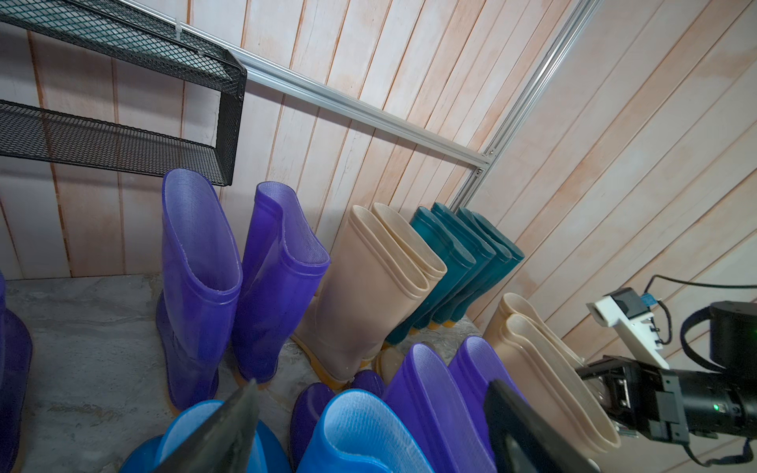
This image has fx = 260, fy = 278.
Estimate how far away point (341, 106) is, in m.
0.47
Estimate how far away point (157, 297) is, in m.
0.46
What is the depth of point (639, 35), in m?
0.58
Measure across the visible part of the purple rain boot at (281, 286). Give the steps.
Actual span ≈ 26.3 cm
Edge pixels: (264, 382), (297, 199)
Span in pixels = √((297 − 264)² + (382 − 199)²) = 186 px
